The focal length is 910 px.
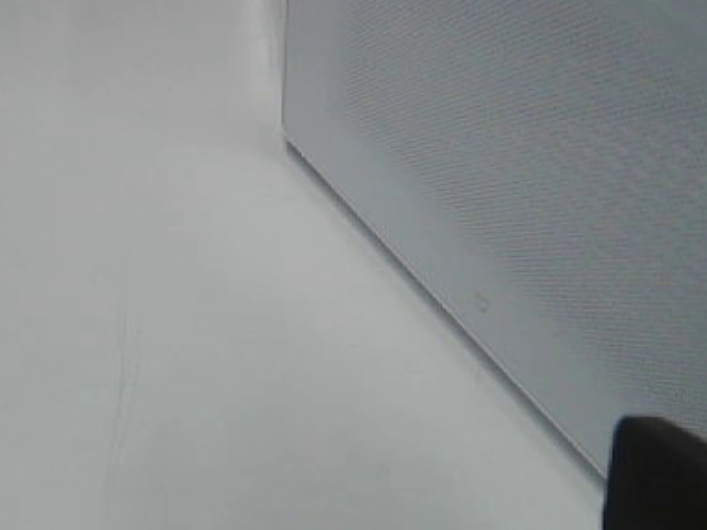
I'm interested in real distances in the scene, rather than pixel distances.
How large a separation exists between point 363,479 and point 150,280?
6.10 inches

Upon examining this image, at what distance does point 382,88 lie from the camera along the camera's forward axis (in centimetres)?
43.8

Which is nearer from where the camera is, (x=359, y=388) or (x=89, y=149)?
(x=359, y=388)

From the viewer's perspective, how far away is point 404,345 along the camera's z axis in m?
0.457

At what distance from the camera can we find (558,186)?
0.362 meters

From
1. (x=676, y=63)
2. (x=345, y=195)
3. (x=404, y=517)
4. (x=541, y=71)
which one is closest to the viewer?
(x=676, y=63)

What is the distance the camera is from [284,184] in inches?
20.77

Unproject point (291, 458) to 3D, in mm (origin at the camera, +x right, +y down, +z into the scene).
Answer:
(-28, 87, 409)

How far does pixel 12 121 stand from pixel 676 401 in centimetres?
40.5

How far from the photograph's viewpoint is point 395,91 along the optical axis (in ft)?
1.406

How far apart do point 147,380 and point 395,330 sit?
0.126 m

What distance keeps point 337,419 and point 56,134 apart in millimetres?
258

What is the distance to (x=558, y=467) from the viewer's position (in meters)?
0.418

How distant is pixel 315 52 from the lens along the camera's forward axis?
47.6 cm

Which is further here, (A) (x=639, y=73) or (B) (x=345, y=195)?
(B) (x=345, y=195)

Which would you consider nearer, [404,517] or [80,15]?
[404,517]

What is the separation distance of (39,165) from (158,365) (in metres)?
0.165

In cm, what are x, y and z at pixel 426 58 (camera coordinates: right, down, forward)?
(3.1, -8.9, 40.0)

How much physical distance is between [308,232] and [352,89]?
8.5cm

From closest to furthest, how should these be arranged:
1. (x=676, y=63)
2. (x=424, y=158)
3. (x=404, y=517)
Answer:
(x=676, y=63) < (x=404, y=517) < (x=424, y=158)

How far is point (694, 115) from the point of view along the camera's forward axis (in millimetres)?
299

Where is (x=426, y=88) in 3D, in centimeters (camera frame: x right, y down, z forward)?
(3.2, -7.7, 40.7)

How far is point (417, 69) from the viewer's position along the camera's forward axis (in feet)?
1.339
